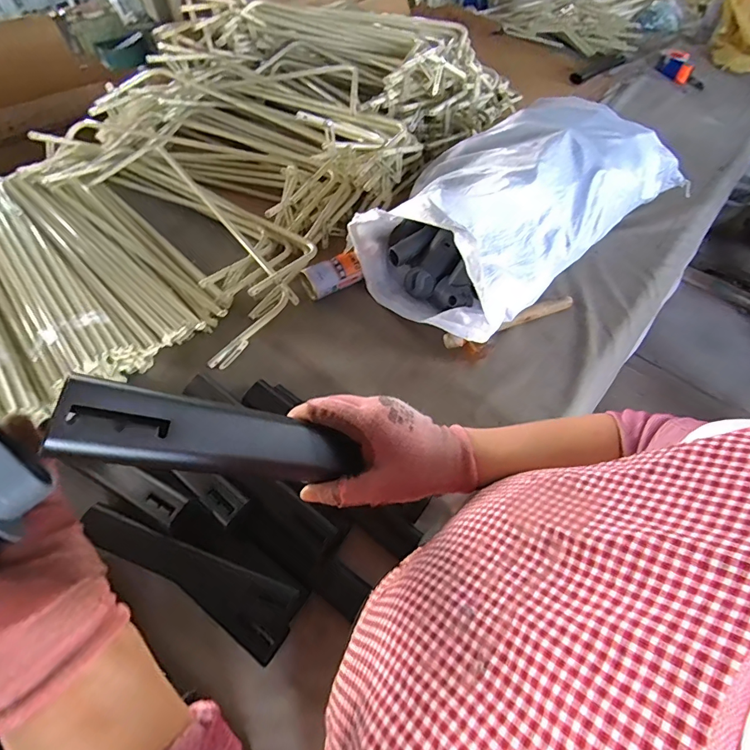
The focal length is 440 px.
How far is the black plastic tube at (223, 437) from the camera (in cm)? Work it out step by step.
Edge pixels: (46, 425), (364, 461)
Actual size ~ 22.8 cm
Apparent size = sqrt((364 - 46)**2 + (461 - 425)**2) = 320 px
Distance from the camera = focal length * actual size / apparent size = 440 * 22.8 / 320 = 31.4 cm
